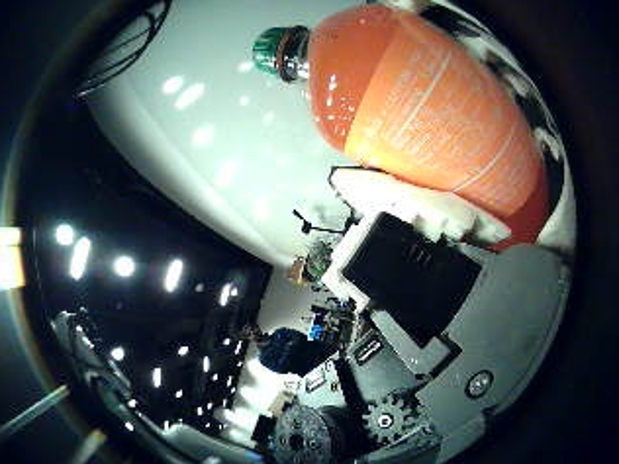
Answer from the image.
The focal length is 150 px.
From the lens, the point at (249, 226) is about 202 centimeters away.
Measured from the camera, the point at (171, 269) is 223 centimeters away.
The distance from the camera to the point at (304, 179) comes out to 88 centimeters.
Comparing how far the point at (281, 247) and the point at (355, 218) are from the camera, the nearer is the point at (355, 218).
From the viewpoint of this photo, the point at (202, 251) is 334 centimeters away.
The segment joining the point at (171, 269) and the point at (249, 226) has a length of 206 centimeters.
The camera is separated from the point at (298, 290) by 598 centimeters.
